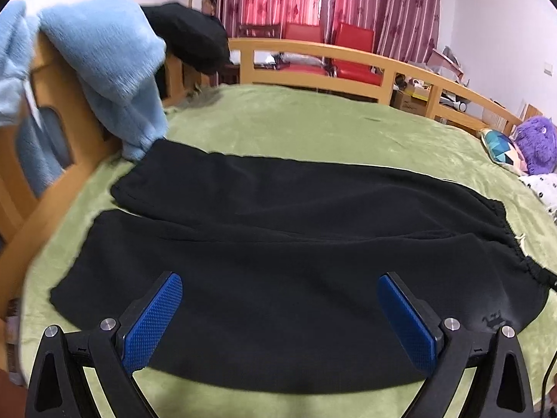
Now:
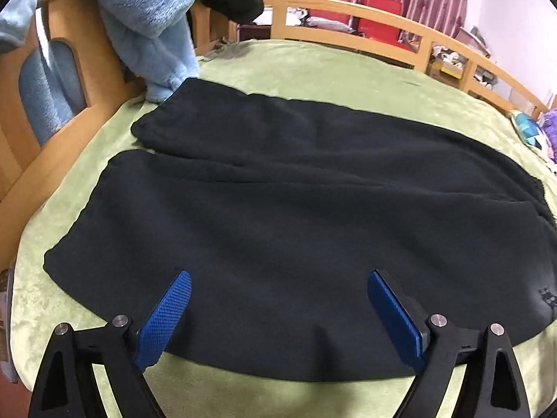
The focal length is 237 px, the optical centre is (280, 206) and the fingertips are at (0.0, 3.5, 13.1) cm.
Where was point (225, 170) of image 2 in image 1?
[185, 230]
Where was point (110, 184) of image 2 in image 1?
[95, 238]
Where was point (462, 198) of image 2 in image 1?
[394, 241]
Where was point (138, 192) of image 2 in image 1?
[116, 246]
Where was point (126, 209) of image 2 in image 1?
[108, 260]
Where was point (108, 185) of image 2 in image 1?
[94, 239]
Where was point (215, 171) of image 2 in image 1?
[177, 231]
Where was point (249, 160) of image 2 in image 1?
[204, 220]
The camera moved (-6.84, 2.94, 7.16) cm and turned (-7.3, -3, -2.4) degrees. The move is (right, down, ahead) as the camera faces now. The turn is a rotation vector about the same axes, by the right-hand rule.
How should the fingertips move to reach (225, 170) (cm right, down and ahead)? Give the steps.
Same point in image 1: (185, 230)
Lens distortion: too large to triangulate
Depth ≈ 26.9 cm
Right of the camera = (x - centre x) * depth / focal length = (225 - 280) * 26.9 / 237 = -6.2 cm
Down from the camera = (y - centre y) * depth / focal length = (170 - 206) * 26.9 / 237 = -4.1 cm
Offset = (right, down, depth) - fingertips = (-6.2, -4.1, 26.9) - (0.0, 3.5, 13.1) = (-6.2, -7.6, 13.8) cm
Would the fingertips close on that exact spot? no
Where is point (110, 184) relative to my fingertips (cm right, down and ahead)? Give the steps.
Same point in image 1: (95, 238)
Lens distortion: too large to triangulate
Depth ≈ 23.1 cm
Right of the camera ≈ -20.5 cm
Down from the camera ≈ -2.6 cm
Offset = (right, down, depth) - fingertips = (-20.5, -2.6, 23.1) - (0.0, 3.5, 13.1) = (-20.5, -6.1, 10.0) cm
Would the fingertips close on that exact spot? no
